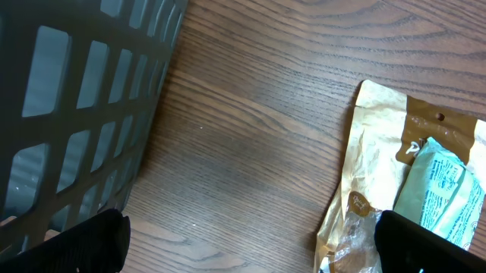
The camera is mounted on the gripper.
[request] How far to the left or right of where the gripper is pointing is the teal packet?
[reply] 0.155 m to the right
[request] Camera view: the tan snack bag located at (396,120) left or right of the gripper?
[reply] right
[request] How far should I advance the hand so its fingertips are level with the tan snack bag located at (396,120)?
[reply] 0.129 m
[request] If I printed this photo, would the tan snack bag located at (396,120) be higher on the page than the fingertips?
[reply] yes
